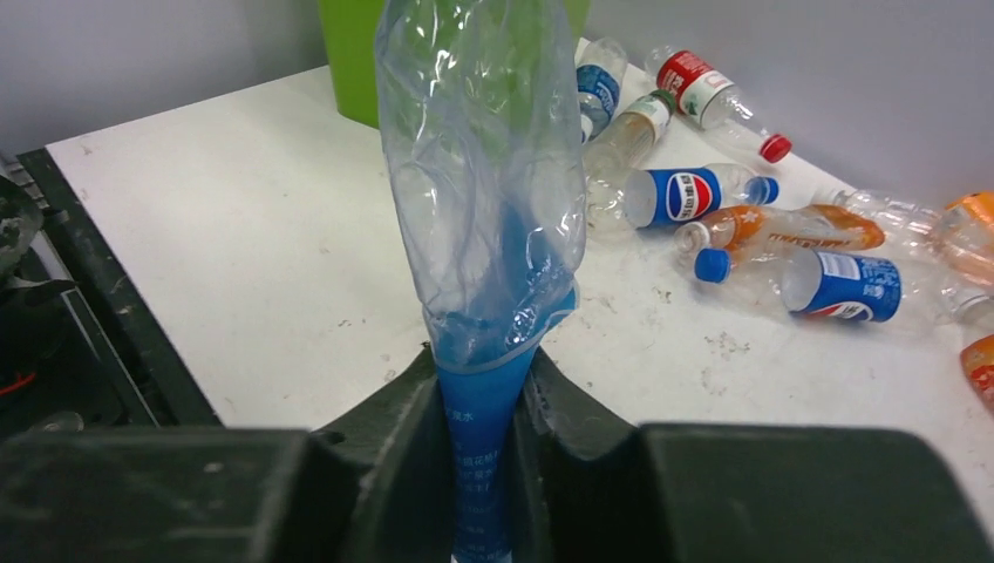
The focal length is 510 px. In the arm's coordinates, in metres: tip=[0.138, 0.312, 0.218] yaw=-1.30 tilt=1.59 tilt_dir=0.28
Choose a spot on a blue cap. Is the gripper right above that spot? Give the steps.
Blue cap: at (713, 264)
Where the gripper would land: (483, 343)
Offset right in the image ≈ 0.215 m
Offset up in the image ≈ 0.220 m
Image right, in the arm's axes = (cos(yaw), sin(yaw)) = (cos(-1.30), sin(-1.30)) = (0.267, -0.964)
Image up, in the arm's axes = (-sin(yaw), cos(yaw)) = (0.964, 0.267)
Move = offset right × image right + offset up × image up = 0.215 × (0.267, -0.964) + 0.220 × (0.964, 0.267) = (0.269, -0.149) m
Goal = tip + move = (0.138, 0.312) + (0.269, -0.149) = (0.407, 0.163) m
Length of the move = √(0.269² + (-0.149)²) = 0.308 m
Lined up (within 0.02 m)? 0.308 ≥ 0.02, so no
